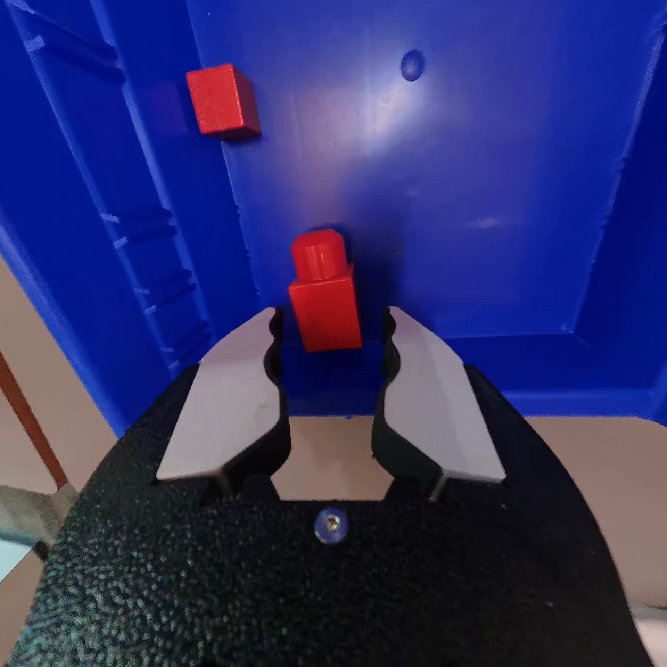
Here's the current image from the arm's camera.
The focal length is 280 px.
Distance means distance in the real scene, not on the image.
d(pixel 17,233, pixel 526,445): 131mm
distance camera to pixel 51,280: 72mm
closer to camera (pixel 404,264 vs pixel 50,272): Pixel 50,272
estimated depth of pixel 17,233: 66mm
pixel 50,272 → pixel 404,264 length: 142mm
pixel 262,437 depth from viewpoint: 68mm
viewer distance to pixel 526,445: 67mm
